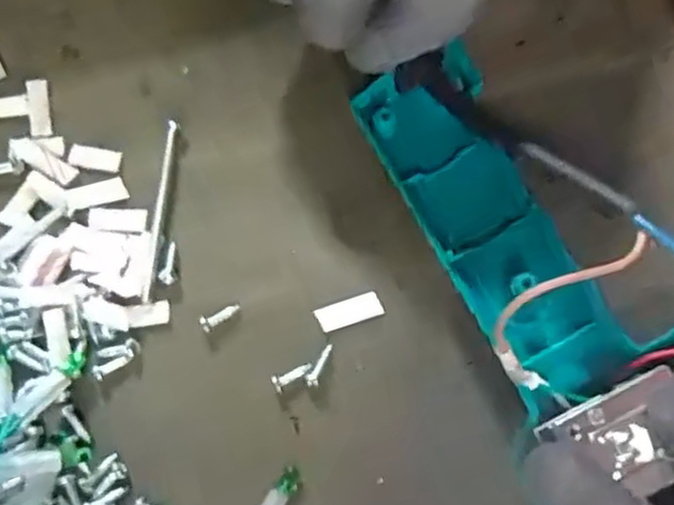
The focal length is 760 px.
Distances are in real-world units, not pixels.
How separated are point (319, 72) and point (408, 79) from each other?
3.4 cm

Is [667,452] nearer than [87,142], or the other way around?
[667,452]

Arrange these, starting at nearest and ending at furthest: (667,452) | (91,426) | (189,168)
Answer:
(667,452) → (91,426) → (189,168)

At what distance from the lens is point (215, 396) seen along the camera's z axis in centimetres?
23.5

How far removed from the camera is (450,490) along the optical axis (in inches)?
8.87

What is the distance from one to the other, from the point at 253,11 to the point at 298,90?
0.112 feet

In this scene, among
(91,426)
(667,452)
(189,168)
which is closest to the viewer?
(667,452)

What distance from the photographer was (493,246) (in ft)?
0.756

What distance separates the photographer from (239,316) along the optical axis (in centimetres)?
24.0

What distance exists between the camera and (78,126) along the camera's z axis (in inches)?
10.33

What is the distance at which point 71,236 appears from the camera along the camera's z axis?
9.75 inches

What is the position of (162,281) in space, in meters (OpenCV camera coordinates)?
(-0.056, 0.010, 0.243)

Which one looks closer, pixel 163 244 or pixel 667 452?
pixel 667 452

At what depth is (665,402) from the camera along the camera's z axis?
0.187 meters

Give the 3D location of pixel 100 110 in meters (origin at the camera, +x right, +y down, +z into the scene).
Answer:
(-0.081, -0.048, 0.265)

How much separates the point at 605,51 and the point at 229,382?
169mm

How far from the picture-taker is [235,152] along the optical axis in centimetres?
25.8

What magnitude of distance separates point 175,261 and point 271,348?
42mm

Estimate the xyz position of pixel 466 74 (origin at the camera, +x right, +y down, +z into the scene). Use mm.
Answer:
(42, -57, 248)

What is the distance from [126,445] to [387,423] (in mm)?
81

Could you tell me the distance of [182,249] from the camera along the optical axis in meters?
0.246
